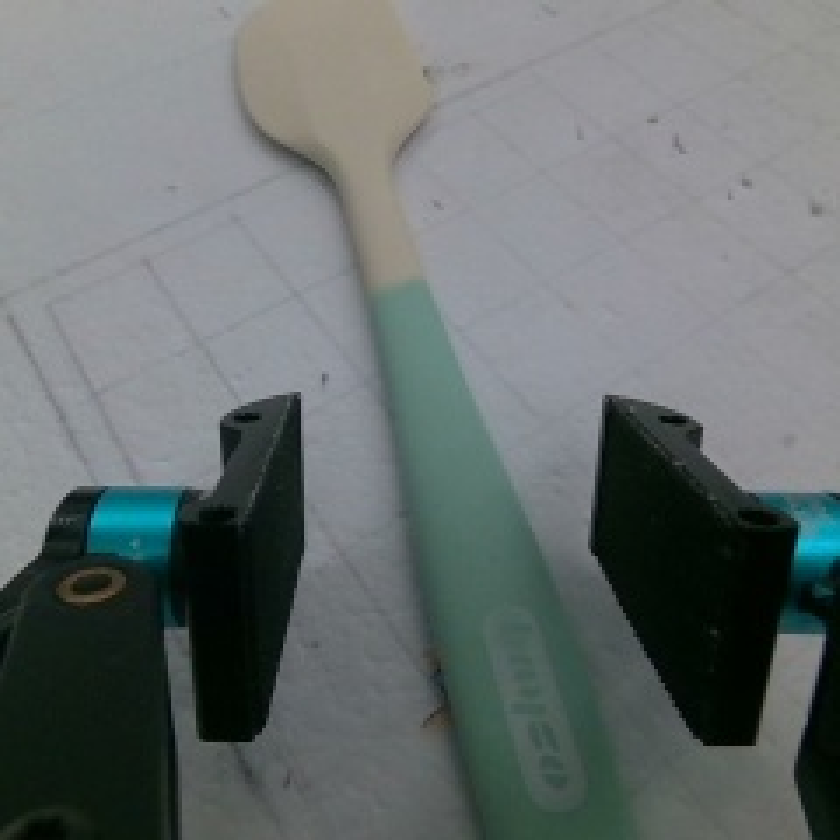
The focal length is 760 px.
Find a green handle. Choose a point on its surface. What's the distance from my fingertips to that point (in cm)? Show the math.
Where the fingertips would meet: at (443, 470), depth ≈ 11.4 cm
Green handle: at (533, 740), depth ≈ 9.6 cm
Forward = object depth - fingertip depth = 9.6 - 11.4 = -1.8 cm
Right of the fingertips ≈ 1.0 cm
Down from the fingertips ≈ 3.3 cm
Distance = sqrt(forward^2 + right^2 + down^2) = sqrt((-1.8)^2 + 1.0^2 + 3.3^2) = 3.9 cm
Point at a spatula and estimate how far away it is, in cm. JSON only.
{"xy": [334, 85], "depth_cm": 17.5}
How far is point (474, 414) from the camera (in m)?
0.124
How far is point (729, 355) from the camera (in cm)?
13.2
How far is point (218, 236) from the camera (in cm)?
15.0
